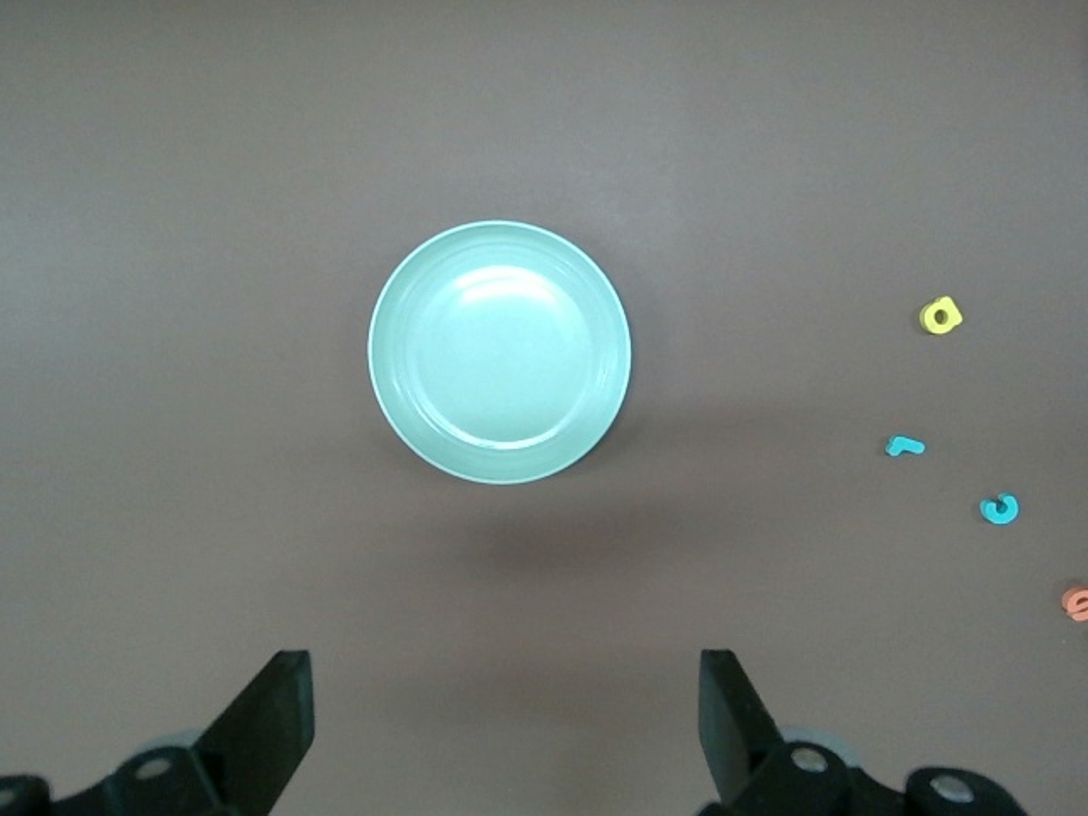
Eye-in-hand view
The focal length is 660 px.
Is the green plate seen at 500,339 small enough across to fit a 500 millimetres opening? Yes.
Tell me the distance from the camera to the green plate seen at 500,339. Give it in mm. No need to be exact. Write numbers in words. Five hundred twelve millimetres.
